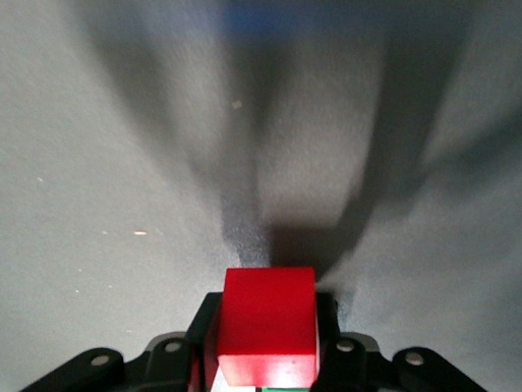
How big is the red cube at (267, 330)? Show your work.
True span: about 4.3 cm
Endpoints: (267, 268), (267, 387)
Span in pixels = 387 - 268 = 119 px
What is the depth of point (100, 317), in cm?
22.0
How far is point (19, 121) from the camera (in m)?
0.11
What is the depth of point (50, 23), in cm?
9.0
